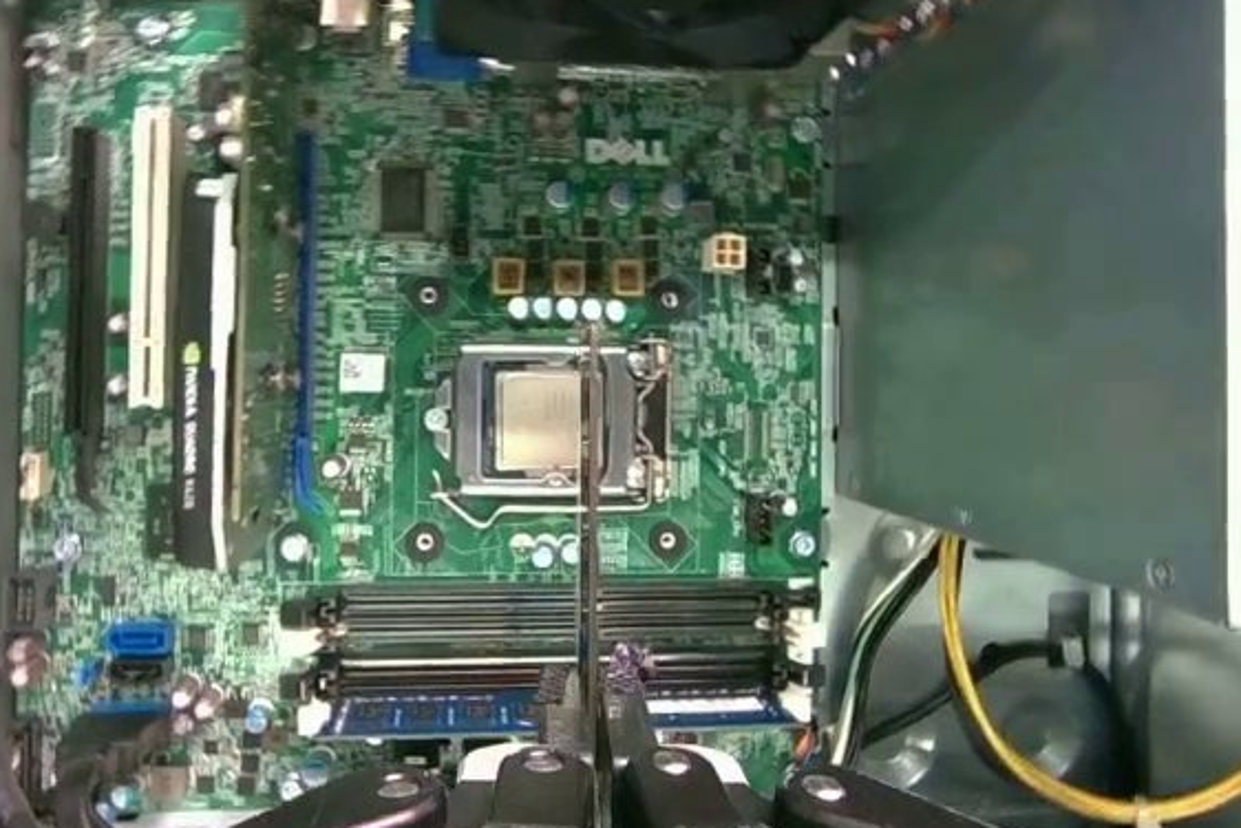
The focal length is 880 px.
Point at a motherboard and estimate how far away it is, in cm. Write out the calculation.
Location: (341, 257)
Opposite edges: (25, 361), (818, 368)
Apparent size = √((818 − 25)² + (368 − 361)²) = 793 px
True size ≈ 24.2 cm
Distance = focal length × true size / apparent size = 880 × 24.2 / 793 = 26.9 cm
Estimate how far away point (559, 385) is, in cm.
26.6
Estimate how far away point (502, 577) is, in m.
0.269
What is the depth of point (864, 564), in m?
0.289
